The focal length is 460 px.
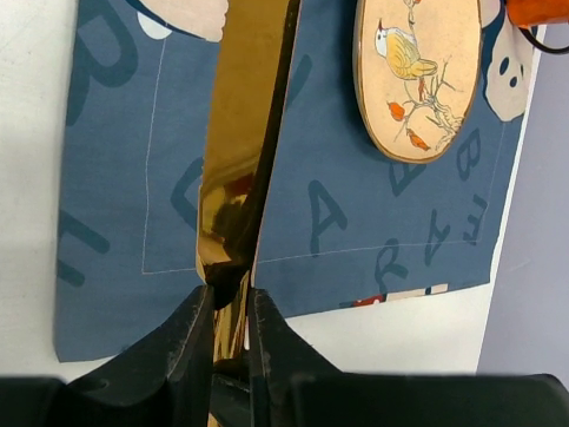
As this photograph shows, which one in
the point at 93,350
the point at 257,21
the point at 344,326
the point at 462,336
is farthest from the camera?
the point at 462,336

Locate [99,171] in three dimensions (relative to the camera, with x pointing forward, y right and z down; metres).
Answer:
(0.242, -0.099, -0.022)

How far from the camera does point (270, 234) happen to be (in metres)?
0.34

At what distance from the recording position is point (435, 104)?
0.46 m

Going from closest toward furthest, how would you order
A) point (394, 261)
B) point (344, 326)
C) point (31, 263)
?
point (31, 263)
point (344, 326)
point (394, 261)

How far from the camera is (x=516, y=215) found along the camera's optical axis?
720mm

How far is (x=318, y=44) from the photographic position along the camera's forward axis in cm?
34.5

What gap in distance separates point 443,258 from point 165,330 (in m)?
0.49

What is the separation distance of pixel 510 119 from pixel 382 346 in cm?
33.9

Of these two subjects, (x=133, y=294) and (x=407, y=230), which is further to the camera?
(x=407, y=230)

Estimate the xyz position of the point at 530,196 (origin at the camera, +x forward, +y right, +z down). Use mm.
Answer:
(710, 364, -24)

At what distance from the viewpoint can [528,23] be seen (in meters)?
0.56

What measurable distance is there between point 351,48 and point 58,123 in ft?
0.77

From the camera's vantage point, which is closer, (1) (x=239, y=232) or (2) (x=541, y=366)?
(1) (x=239, y=232)

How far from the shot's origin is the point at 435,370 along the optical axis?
58.0 cm

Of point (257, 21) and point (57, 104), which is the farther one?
point (57, 104)

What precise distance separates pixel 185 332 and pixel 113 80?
184 mm

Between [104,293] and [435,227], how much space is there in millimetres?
374

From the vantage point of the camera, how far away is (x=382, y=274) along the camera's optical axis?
0.45 metres

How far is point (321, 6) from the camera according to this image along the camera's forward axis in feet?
1.12

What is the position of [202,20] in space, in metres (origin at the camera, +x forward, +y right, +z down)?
(0.274, -0.049, -0.113)

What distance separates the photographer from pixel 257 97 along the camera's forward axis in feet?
0.41

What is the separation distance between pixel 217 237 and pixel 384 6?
0.31 meters
